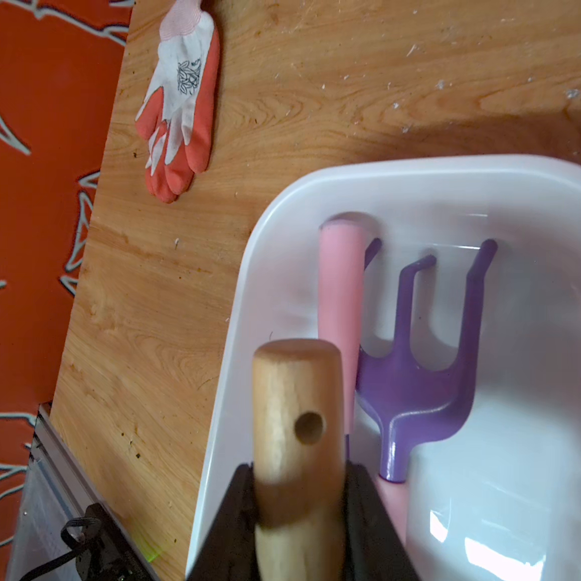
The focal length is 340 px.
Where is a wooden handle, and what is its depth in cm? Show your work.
Position in the image: (299, 423)
Opposite edges: (253, 471), (344, 470)
Apparent size = √((344 − 253)² + (471 − 470)²) = 91 px
Actual size ≈ 2.1 cm
Distance = focal length × actual size ÷ apparent size = 340 × 2.1 ÷ 91 = 7.8 cm
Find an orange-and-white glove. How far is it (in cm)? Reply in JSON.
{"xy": [175, 116], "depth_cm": 31.6}
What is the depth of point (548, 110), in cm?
16.0
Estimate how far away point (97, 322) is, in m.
0.41
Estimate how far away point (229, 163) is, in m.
0.30
